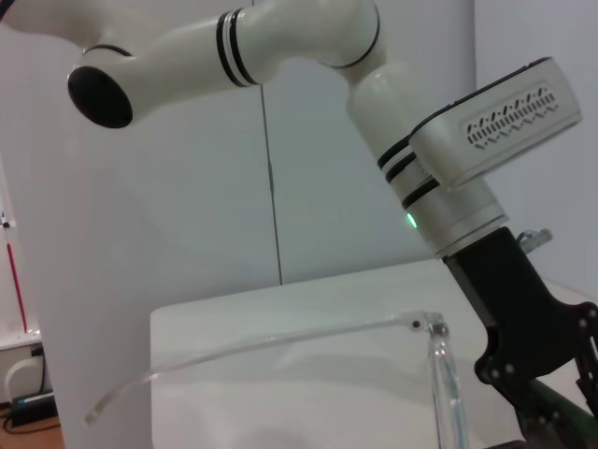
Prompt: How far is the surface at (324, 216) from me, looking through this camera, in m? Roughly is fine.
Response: 0.98 metres

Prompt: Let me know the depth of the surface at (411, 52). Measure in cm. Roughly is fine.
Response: 98 centimetres

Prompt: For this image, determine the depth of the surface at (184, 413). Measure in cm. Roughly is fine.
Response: 59 centimetres

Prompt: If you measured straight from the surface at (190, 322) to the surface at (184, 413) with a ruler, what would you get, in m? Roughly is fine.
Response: 0.24 metres

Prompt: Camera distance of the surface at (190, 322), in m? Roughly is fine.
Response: 0.82 metres

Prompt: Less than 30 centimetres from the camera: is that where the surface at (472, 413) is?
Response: No

